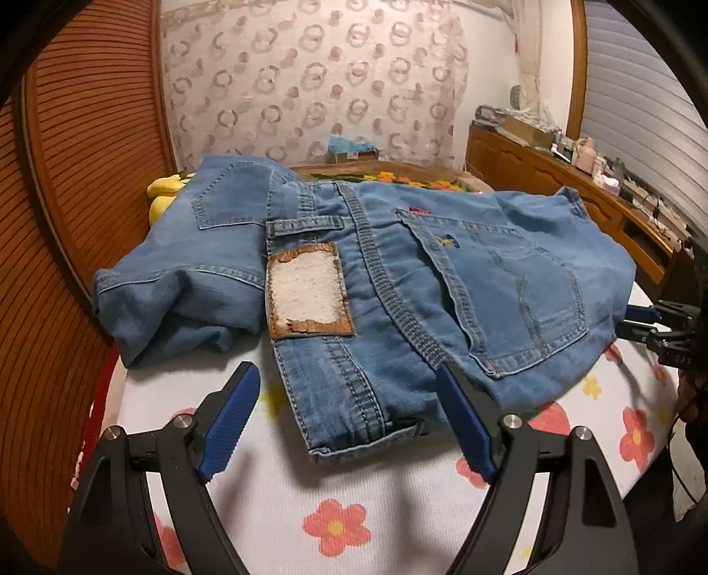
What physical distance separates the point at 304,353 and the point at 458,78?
2.361 m

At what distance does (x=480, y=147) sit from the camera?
1.768m

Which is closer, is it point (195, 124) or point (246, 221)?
point (246, 221)

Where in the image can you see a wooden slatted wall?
[58,221]

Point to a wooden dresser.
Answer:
[575,186]

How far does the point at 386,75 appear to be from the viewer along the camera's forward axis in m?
1.517

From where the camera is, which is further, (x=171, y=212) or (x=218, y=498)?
(x=171, y=212)

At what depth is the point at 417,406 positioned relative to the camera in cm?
12.0

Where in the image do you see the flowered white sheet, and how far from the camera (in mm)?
(283,509), 114 mm

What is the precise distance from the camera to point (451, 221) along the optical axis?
23.2 cm

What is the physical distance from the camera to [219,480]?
12.2 cm

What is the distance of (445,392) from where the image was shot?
0.316 ft

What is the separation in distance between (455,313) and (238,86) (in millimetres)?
2095

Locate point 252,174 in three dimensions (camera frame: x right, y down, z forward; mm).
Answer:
(-120, -151, 305)

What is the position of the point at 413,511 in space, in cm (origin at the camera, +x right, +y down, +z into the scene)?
(3.5, 11.7, 11.1)

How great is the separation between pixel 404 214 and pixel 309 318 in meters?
0.123

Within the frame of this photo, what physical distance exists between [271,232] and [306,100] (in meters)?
1.946

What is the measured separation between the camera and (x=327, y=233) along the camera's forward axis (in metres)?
0.205

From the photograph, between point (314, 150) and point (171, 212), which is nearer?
point (171, 212)

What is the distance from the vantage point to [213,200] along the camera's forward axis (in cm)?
27.5
